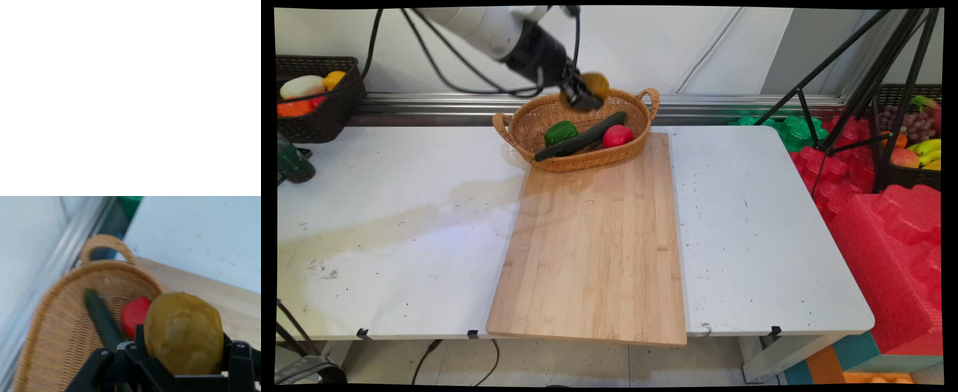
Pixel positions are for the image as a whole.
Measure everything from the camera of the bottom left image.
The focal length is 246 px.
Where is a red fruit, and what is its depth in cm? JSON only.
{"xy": [136, 312], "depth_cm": 41.1}
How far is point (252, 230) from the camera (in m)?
0.502
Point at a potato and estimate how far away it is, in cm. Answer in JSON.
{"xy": [184, 333], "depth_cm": 13.4}
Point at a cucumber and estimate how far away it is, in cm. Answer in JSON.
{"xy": [102, 319], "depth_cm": 44.8}
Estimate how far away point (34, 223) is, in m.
0.630
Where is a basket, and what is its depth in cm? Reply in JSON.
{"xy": [53, 331], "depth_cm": 49.0}
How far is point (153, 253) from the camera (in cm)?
53.5
